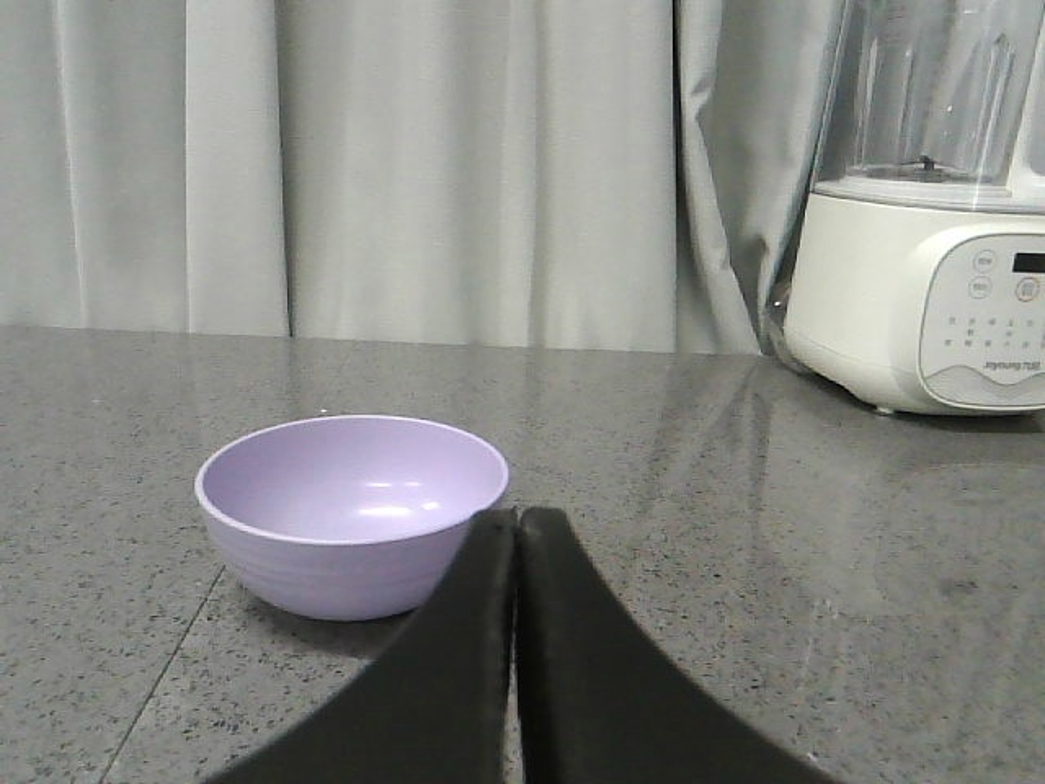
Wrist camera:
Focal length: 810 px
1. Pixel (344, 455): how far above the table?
4 centimeters
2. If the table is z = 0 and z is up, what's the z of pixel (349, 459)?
4 centimeters
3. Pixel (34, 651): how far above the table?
0 centimeters
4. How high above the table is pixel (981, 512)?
0 centimeters
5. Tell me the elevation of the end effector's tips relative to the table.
15 centimeters
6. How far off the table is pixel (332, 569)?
5 centimeters
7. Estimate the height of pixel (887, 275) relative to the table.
11 centimeters
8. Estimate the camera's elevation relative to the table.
21 centimeters
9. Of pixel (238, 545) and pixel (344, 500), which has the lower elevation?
pixel (344, 500)
